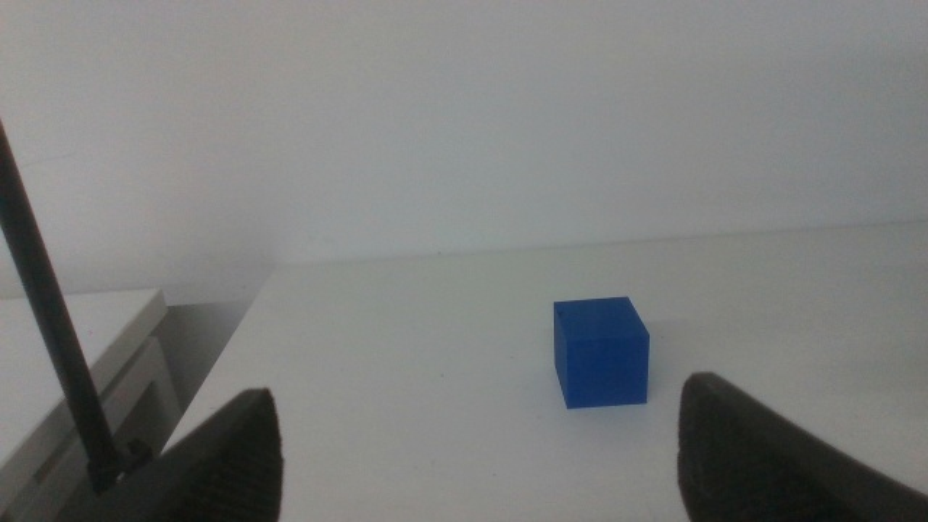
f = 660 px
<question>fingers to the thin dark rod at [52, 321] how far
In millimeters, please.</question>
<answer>Around 412 millimeters</answer>
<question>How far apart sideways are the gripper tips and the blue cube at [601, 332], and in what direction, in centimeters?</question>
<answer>8.2 centimeters to the right</answer>
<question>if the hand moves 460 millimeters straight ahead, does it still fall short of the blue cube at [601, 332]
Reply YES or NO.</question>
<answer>NO</answer>
